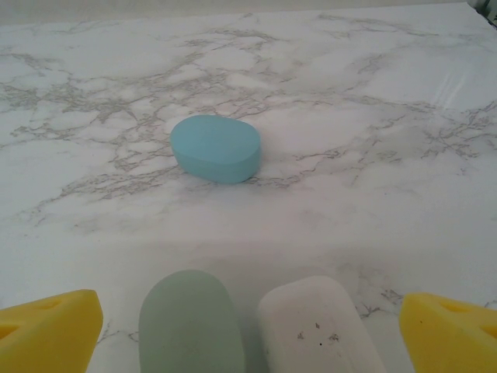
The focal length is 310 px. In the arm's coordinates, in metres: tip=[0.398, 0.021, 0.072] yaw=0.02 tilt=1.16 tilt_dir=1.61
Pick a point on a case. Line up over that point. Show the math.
Case: pixel (216, 148)
Where the gripper would land: (256, 352)
Error right in the image: about -0.023 m
Error up in the image: about 0.107 m
Image right, in the arm's axes = (cos(yaw), sin(yaw)) = (cos(0.02), sin(0.02)) = (1.000, 0.020)
Image up, in the arm's axes = (-sin(yaw), cos(yaw)) = (-0.020, 1.000)
Move = error right * image right + error up * image up = -0.023 * (1.000, 0.020) + 0.107 * (-0.020, 1.000) = (-0.025, 0.107) m
New position = tip + move = (0.398, 0.021) + (-0.025, 0.107) = (0.373, 0.128) m
Length of the move = sqrt((-0.025)^2 + 0.107^2) = 0.110 m
Lined up to begin with (within 0.02 m)? 0.110 >= 0.02, so no
